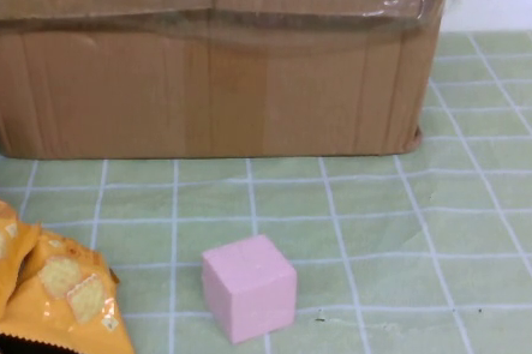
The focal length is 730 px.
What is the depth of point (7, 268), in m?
0.339
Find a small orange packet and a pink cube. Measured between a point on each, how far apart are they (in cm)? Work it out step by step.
Small orange packet: pixel (63, 306), depth ≈ 33.7 cm
Pink cube: pixel (249, 280), depth ≈ 34.6 cm
Gap across the image ≈ 8.8 cm
Depth gap = 34.6 − 33.7 = 0.9 cm
Total distance = √(gap across the image² + depth gap²) = √(8.8² + 0.9²) = 8.8 cm
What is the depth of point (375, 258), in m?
0.399
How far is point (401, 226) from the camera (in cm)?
41.7
